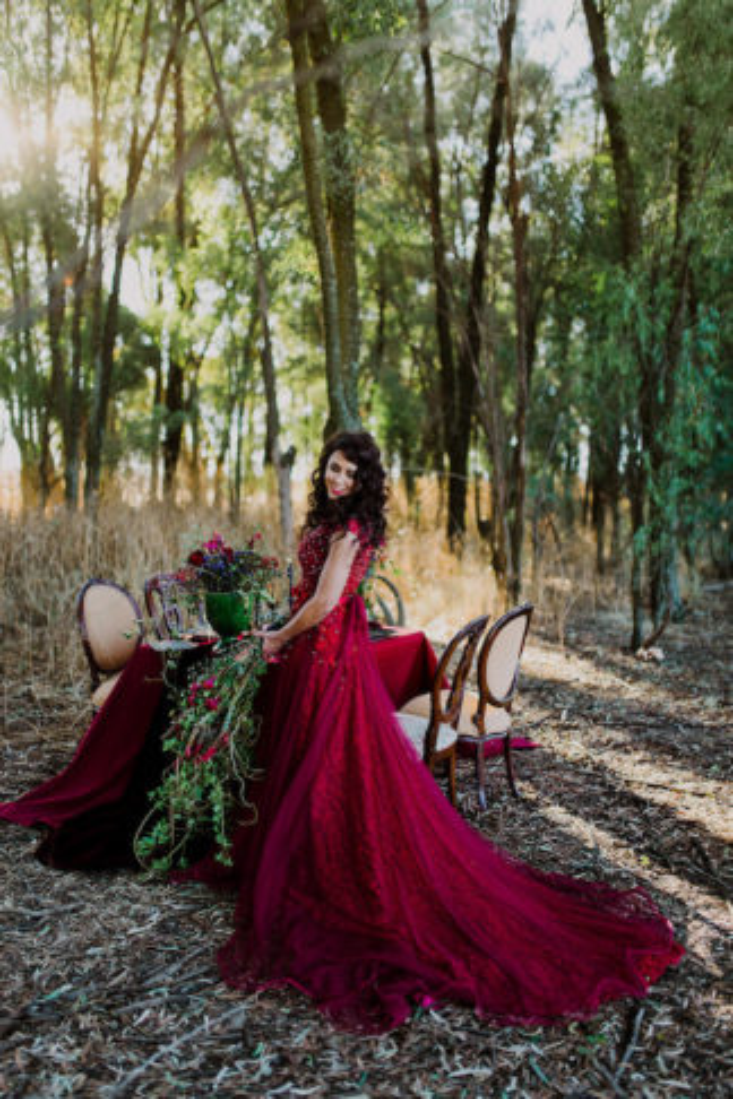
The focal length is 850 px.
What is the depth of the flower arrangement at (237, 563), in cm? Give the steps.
Endpoints: (186, 564), (278, 564)
True size: about 33.3 cm
Size in pixels = 278 - 186 = 92 px
Distance = focal length * true size / size in pixels = 850 * 33.3 / 92 = 307.7 cm
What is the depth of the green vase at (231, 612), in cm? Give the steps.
Endpoints: (228, 591), (228, 638)
True size: about 17.2 cm
Size in pixels = 638 - 591 = 47 px
Distance = focal length * true size / size in pixels = 850 * 17.2 / 47 = 311.1 cm
